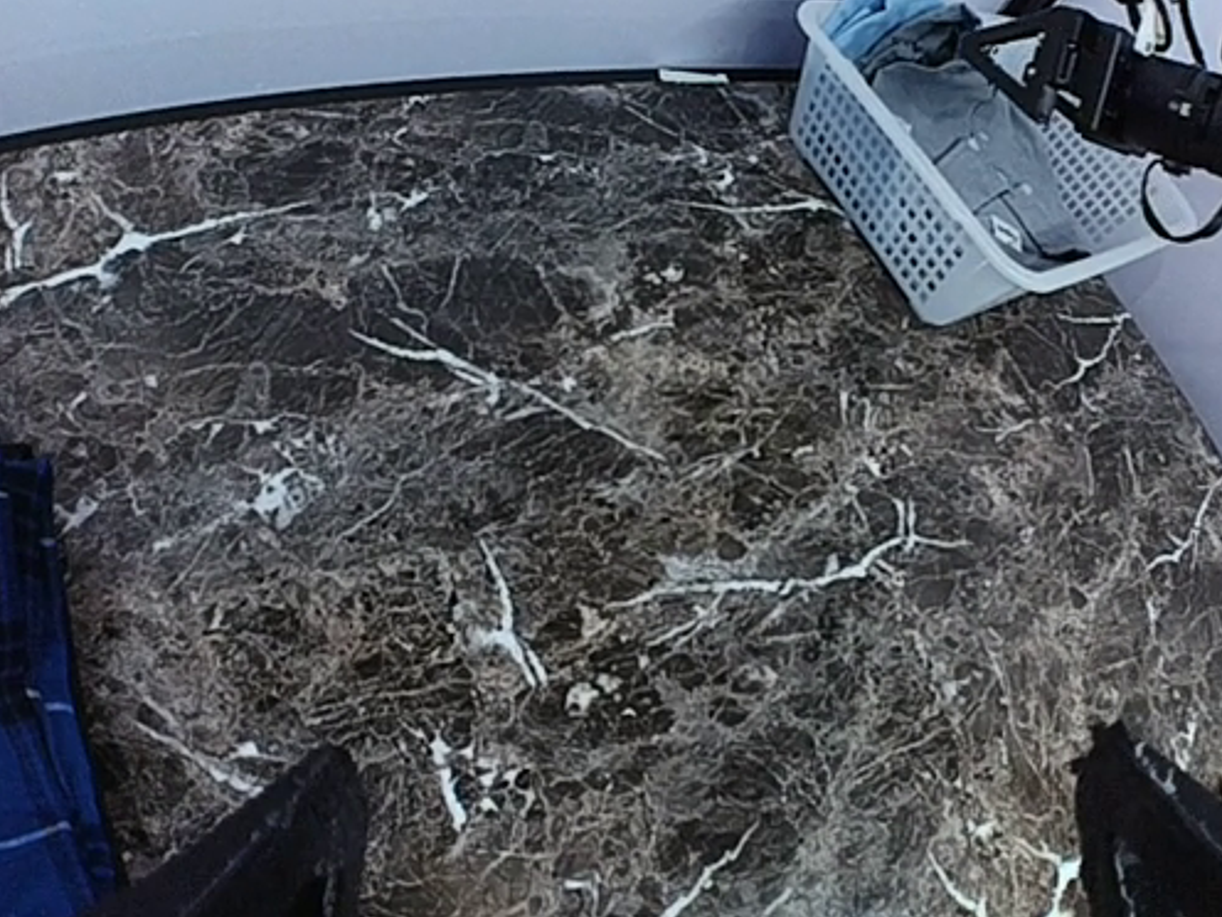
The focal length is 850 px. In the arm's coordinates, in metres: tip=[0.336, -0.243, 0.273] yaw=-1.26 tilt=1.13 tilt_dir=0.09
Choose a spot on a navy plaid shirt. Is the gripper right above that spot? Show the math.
Navy plaid shirt: at (6, 585)
Where the gripper would land: (445, 863)
Error right in the picture ≈ -0.173 m
Error up in the picture ≈ 0.052 m
Picture right, in the arm's axes = (cos(yaw), sin(yaw)) = (cos(-1.26), sin(-1.26)) = (0.306, -0.952)
Picture up, in the arm's axes = (-sin(yaw), cos(yaw)) = (0.952, 0.306)
Move = error right × picture right + error up × picture up = -0.173 × (0.306, -0.952) + 0.052 × (0.952, 0.306) = (-0.003, 0.181) m
Goal = tip + move = (0.336, -0.243) + (-0.003, 0.181) = (0.333, -0.062) m
Length of the move = √((-0.003)² + 0.181²) = 0.181 m
Lined up (within 0.02 m)? 0.181 ≥ 0.02, so no
